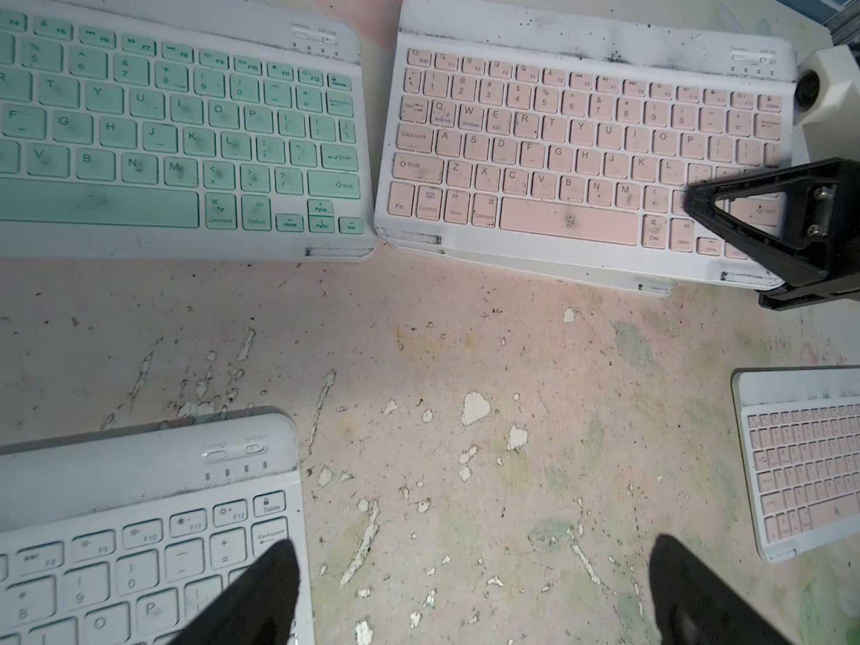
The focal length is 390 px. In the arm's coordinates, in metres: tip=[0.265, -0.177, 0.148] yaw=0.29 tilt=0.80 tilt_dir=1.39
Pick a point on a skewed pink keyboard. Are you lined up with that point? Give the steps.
Skewed pink keyboard: pixel (530, 149)
Where the gripper would land if lowered straight down: (373, 461)
Gap right in the image ~ 0.073 m
Gap up in the image ~ 0.168 m
Image right, in the arm's axes = (cos(yaw), sin(yaw)) = (cos(0.29), sin(0.29)) = (0.958, 0.286)
Image up, in the arm's axes = (-sin(yaw), cos(yaw)) = (-0.286, 0.958)
Move = gap right * image right + gap up * image up = 0.073 * (0.958, 0.286) + 0.168 * (-0.286, 0.958) = (0.022, 0.182) m
Target = tip + move = (0.265, -0.177) + (0.022, 0.182) = (0.287, 0.005) m
Distance to move = sqrt(0.022**2 + 0.182**2) = 0.183 m
Lined up (within 0.02 m)? 0.183 >= 0.02, so no
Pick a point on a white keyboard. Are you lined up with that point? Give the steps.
White keyboard: pixel (821, 474)
Where the gripper would land if lowered straight down: (373, 461)
Gap right in the image ~ 0.417 m
Gap up in the image ~ -0.034 m
Image right, in the arm's axes = (cos(yaw), sin(yaw)) = (cos(0.29), sin(0.29)) = (0.958, 0.286)
Image up, in the arm's axes = (-sin(yaw), cos(yaw)) = (-0.286, 0.958)
Move = gap right * image right + gap up * image up = 0.417 * (0.958, 0.286) + (-0.034) * (-0.286, 0.958) = (0.409, 0.087) m
Target = tip + move = (0.265, -0.177) + (0.409, 0.087) = (0.674, -0.090) m
Distance to move = sqrt(0.409**2 + 0.087**2) = 0.418 m
Lined up (within 0.02 m)? 0.418 >= 0.02, so no
